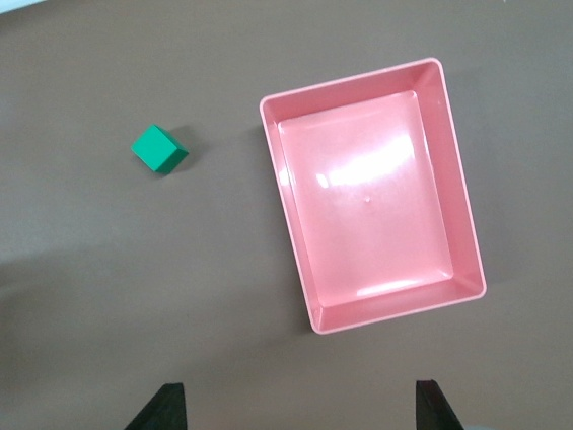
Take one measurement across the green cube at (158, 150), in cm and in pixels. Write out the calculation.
Actual span ≈ 5.5 cm
Edges: (146, 164), (172, 136)
Span in pixels = √((172 - 146)² + (164 - 136)²) = 38 px
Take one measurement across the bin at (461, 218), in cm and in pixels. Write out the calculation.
Actual span ≈ 32.8 cm
Edges: (348, 78), (404, 314)
Span in pixels = √((404 - 348)² + (314 - 78)²) = 243 px
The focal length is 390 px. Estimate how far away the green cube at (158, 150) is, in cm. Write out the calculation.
Distance = focal length · actual span / span in pixels = 390 · 5.5 / 38 = 56.4 cm
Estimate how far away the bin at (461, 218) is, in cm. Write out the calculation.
Distance = focal length · actual span / span in pixels = 390 · 32.8 / 243 = 52.6 cm
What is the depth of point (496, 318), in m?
0.635
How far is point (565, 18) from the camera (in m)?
0.588
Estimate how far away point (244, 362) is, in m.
0.640
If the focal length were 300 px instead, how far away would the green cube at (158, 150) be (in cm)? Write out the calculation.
Distance = focal length · actual span / span in pixels = 300 · 5.5 / 38 = 43.4 cm
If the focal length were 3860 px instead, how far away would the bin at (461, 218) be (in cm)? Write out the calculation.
Distance = focal length · actual span / span in pixels = 3860 · 32.8 / 243 = 521.0 cm
